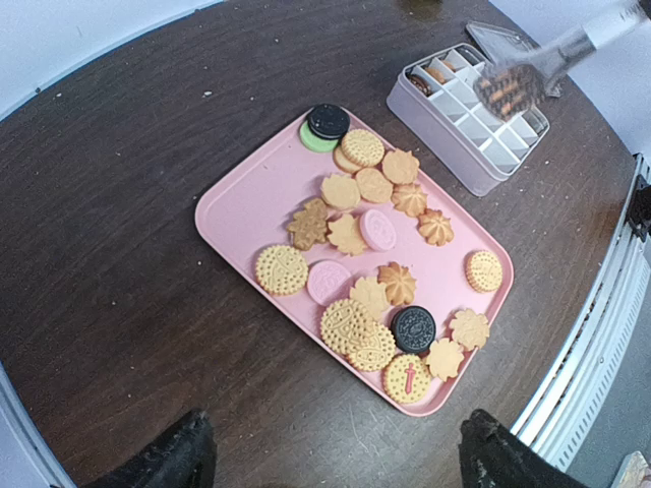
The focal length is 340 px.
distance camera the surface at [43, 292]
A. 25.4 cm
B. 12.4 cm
A. 25.4 cm
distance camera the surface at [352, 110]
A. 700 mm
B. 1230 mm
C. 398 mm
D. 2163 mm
C. 398 mm
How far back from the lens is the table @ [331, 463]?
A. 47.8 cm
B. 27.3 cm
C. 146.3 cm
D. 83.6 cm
B. 27.3 cm
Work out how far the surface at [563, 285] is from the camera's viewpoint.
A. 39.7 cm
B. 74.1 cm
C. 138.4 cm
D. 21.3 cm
A. 39.7 cm
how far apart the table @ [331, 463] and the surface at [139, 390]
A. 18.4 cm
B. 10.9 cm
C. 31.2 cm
A. 18.4 cm
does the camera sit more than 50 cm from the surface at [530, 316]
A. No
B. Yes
A. No
